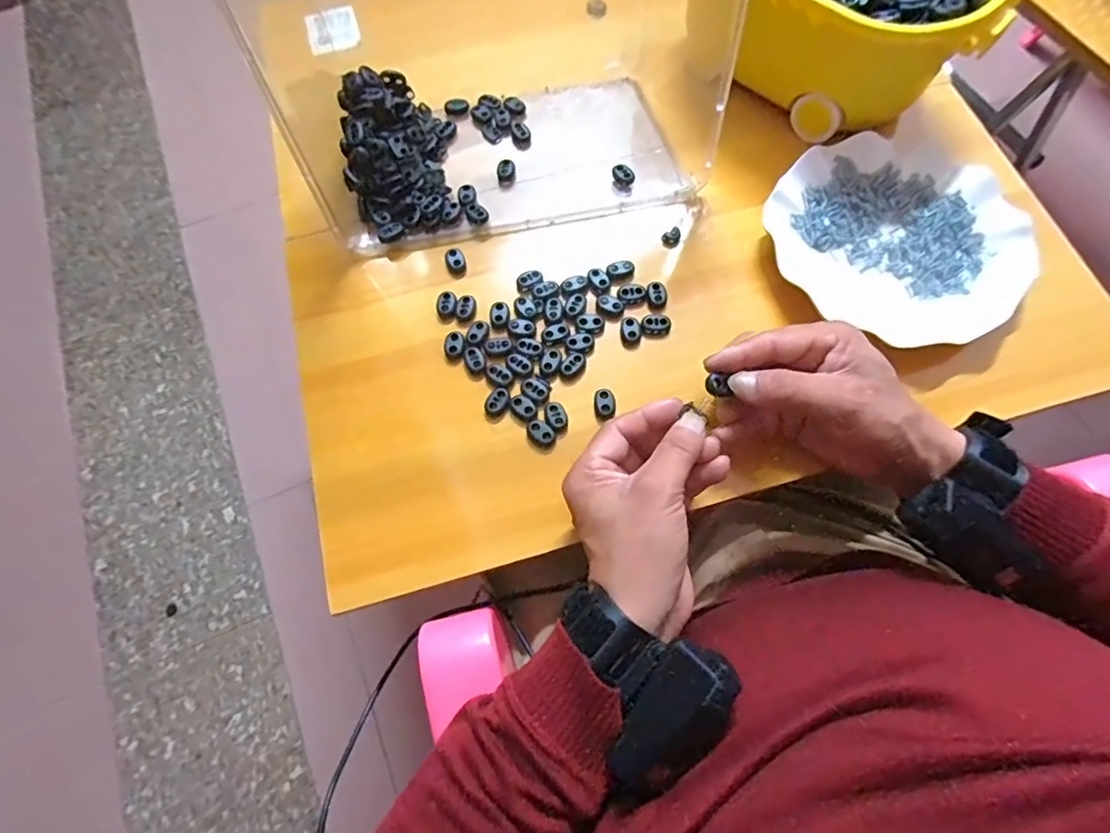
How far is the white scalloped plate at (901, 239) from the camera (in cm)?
42.5
